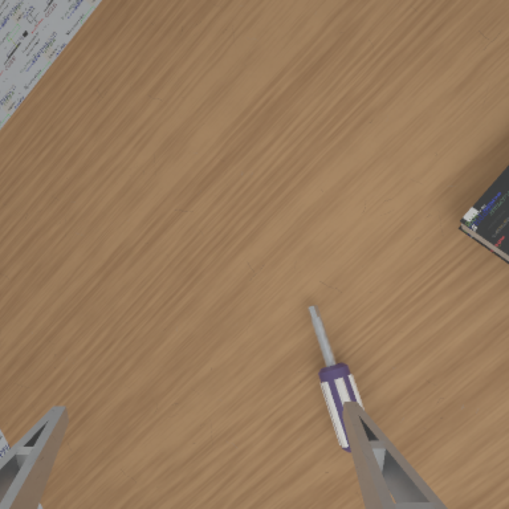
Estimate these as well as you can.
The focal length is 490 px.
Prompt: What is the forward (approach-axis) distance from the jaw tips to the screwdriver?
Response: 18.4 cm.

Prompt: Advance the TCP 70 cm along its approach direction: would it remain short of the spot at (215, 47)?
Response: No.

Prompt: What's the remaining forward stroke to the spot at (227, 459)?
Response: 20.0 cm.

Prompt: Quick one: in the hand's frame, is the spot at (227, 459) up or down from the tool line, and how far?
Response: 22.8 cm down.

